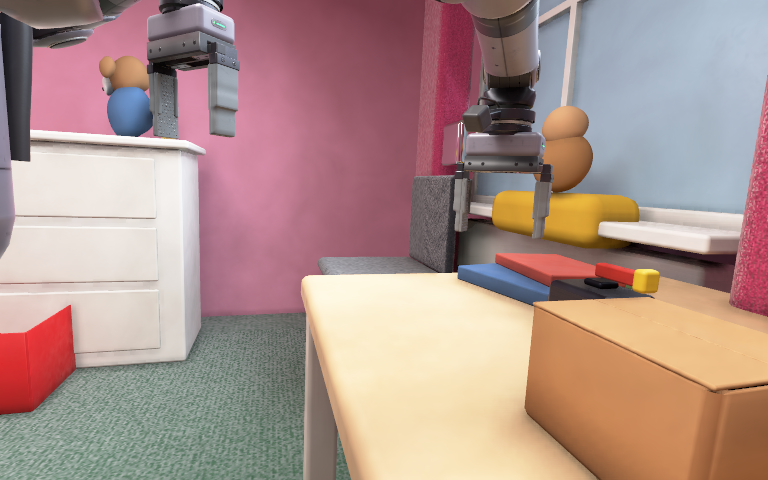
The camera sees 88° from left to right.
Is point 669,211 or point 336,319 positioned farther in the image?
point 669,211

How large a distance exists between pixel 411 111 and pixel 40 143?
6.843 ft

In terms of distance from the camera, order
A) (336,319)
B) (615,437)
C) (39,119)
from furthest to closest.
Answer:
(39,119), (336,319), (615,437)

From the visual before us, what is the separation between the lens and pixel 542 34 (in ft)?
5.228

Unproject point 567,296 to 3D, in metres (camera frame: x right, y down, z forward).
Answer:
(0.229, 0.071, 0.498)

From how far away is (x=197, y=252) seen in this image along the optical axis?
2.314 meters

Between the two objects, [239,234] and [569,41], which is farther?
[239,234]

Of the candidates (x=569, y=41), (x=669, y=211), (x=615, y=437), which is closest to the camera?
(x=615, y=437)

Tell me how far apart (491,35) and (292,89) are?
247.2 centimetres

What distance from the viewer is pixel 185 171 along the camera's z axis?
1971mm

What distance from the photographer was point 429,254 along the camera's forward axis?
181.0 centimetres

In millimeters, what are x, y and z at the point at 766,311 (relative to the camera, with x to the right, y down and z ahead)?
(607, 113, 632)

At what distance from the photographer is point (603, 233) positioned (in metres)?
1.029

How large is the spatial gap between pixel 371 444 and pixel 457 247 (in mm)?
1788

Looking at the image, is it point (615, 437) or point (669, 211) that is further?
point (669, 211)

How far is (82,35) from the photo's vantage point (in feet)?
1.909

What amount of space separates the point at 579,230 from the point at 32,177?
84.63 inches

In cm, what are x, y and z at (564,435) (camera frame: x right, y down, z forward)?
(12.6, 13.6, 27.8)

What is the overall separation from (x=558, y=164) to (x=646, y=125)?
297 mm

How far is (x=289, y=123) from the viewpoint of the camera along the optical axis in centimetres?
263.9

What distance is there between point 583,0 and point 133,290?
2.214 metres

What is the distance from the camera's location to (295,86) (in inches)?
103.00

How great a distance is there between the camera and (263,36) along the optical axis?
2522 millimetres
